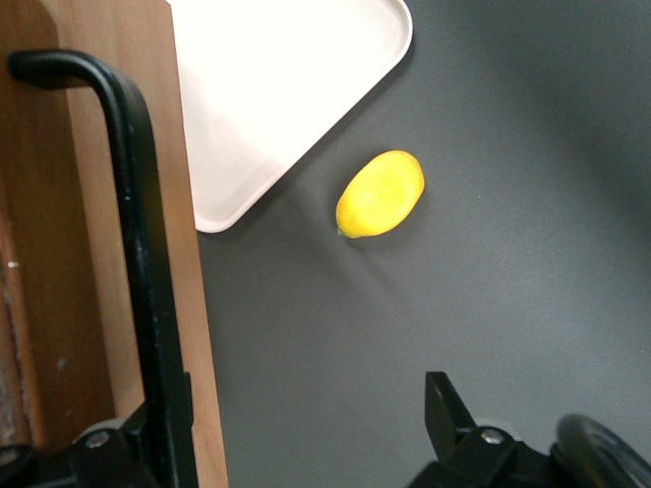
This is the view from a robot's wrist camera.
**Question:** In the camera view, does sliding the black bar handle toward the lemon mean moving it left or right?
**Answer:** Right

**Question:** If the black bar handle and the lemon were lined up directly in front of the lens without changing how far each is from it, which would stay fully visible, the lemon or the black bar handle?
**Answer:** The black bar handle

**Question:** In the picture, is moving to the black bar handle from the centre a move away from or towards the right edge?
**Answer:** Away from

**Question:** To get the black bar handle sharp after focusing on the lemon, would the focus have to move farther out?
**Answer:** No

